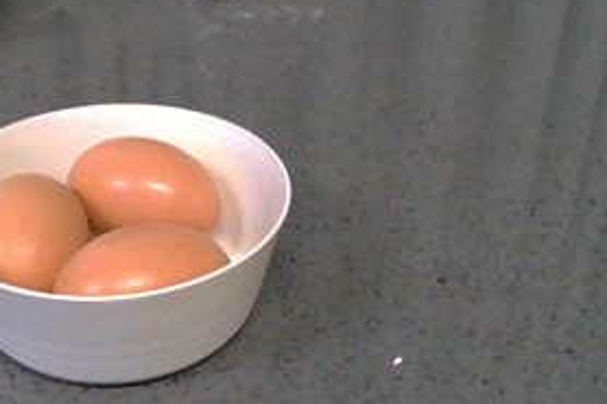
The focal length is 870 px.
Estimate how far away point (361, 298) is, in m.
0.307
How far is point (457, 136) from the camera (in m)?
0.410
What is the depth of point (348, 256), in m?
0.328
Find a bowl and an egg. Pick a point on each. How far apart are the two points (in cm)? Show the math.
Bowl: at (140, 337), depth ≈ 24.8 cm
Egg: at (151, 256), depth ≈ 25.5 cm
Difference across the image ≈ 2.3 cm
Depth difference = 25.5 − 24.8 = 0.7 cm
Straight-line distance = √(difference across the image² + depth difference²) = √(2.3² + 0.7²) = 2.4 cm
